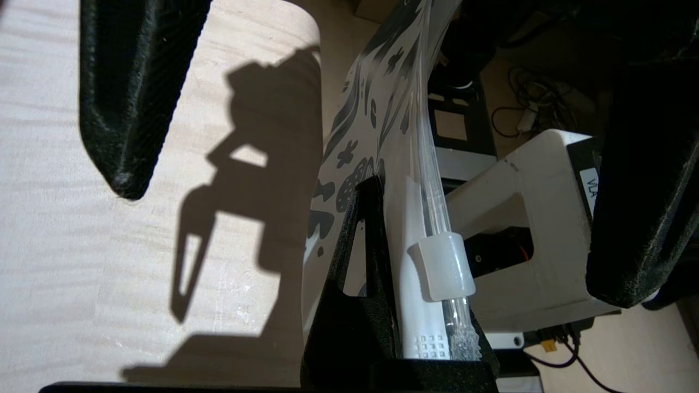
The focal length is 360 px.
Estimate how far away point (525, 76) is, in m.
1.592
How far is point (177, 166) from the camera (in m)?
0.221
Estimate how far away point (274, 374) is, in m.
0.197
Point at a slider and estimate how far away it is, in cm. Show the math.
Pixel: (442, 264)
Edges: (432, 235), (449, 299)
Span in pixels = √((449 - 432)² + (299 - 235)²) = 66 px
True span ≈ 1.2 cm
Distance from the camera = focal length · true span / span in pixels = 360 · 1.2 / 66 = 6.5 cm
